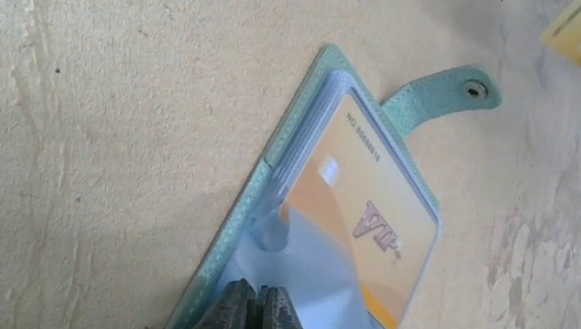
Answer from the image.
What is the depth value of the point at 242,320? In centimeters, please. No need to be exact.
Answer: 11
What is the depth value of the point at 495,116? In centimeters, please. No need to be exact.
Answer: 32
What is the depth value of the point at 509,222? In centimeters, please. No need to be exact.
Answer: 34
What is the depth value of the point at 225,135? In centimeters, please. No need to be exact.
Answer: 16
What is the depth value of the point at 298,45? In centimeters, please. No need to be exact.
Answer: 19
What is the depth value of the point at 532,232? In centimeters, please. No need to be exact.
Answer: 37
